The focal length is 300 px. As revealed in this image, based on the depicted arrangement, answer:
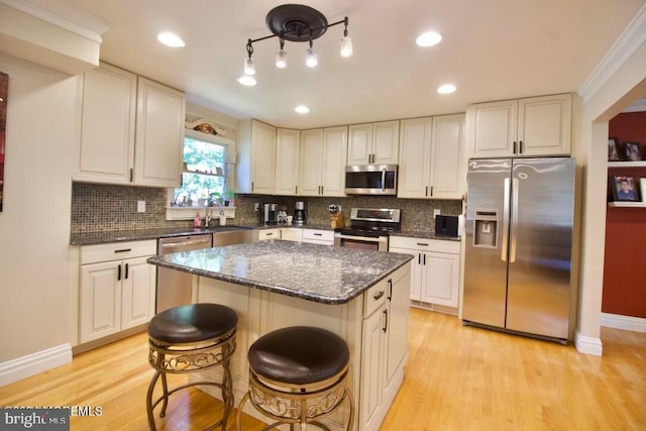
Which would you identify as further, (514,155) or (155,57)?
(514,155)

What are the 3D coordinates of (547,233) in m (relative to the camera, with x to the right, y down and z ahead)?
(2.04, 0.17, 2.75)

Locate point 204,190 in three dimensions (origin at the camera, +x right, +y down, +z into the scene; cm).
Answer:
(-150, -32, 383)

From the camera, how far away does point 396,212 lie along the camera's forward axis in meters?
4.19

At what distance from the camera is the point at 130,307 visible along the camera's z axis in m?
2.59

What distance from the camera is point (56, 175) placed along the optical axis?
215cm

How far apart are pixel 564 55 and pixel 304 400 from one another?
2.80 metres

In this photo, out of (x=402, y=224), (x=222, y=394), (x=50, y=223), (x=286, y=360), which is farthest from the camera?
(x=402, y=224)

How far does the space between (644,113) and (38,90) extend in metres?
5.30

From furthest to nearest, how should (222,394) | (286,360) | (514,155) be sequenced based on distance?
1. (514,155)
2. (222,394)
3. (286,360)

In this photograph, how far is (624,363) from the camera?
245cm

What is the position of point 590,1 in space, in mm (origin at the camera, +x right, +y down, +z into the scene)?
(1443, -1153, 1632)

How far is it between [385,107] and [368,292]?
265cm

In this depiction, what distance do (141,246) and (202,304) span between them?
1307mm

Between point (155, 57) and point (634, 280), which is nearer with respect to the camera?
point (155, 57)

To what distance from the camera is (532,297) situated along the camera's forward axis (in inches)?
111

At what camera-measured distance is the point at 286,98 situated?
329 cm

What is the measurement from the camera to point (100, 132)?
2.54m

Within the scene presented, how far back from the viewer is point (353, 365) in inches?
56.0

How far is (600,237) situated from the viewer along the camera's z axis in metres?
2.61

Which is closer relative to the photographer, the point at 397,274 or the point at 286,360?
the point at 286,360

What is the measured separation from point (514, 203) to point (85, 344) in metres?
3.86

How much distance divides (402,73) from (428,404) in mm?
2482
